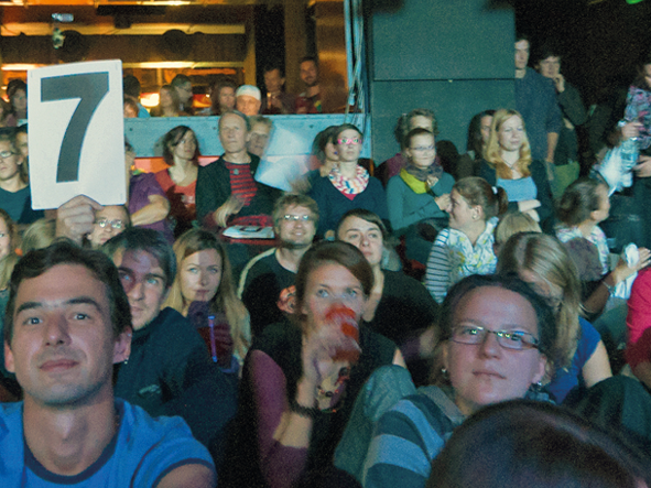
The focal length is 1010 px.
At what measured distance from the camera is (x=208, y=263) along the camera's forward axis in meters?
3.95

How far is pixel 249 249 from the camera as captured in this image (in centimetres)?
590

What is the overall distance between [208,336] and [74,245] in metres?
1.65

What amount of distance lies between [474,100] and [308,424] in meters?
7.15

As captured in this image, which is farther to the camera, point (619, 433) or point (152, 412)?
point (152, 412)

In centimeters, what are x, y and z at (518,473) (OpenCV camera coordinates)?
(23, 27, 123)

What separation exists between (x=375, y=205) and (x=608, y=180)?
1.98m

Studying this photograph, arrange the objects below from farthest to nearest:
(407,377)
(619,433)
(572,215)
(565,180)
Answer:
(565,180) > (572,215) > (407,377) > (619,433)

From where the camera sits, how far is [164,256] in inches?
137

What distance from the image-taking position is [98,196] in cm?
370

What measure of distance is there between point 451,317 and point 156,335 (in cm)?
137

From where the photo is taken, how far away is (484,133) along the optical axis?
22.2 feet

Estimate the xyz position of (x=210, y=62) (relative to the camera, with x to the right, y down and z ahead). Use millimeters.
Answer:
(-1820, -2848, 15594)

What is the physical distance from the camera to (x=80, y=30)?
14.9 meters

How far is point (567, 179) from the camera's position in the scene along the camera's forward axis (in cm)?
867

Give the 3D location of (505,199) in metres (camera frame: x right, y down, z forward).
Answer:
(1.06, -0.27, 6.14)

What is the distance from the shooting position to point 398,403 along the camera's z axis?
7.44 ft

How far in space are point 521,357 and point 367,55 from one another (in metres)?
7.80

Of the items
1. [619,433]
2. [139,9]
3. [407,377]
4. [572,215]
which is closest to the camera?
[619,433]

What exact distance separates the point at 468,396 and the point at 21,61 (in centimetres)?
1366

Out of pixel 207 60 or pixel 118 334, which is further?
pixel 207 60

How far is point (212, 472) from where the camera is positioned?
2.13 meters

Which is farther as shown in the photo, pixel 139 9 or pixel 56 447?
pixel 139 9
